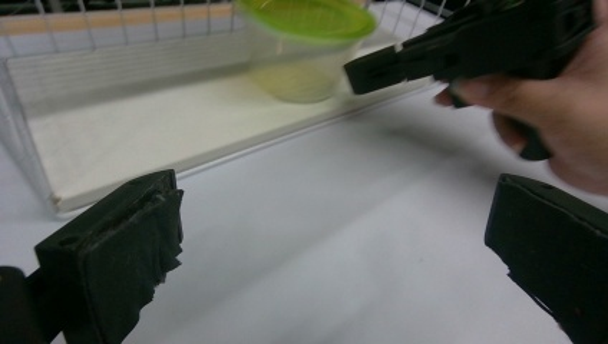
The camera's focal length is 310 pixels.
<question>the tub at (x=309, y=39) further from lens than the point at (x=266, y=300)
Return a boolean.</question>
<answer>True</answer>
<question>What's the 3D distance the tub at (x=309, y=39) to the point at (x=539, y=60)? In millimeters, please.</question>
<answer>136 mm.</answer>
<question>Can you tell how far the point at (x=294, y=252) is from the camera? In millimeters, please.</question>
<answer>174 mm.</answer>
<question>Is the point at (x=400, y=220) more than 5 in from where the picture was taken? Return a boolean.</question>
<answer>True</answer>
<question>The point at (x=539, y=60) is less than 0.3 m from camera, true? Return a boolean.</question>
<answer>True</answer>
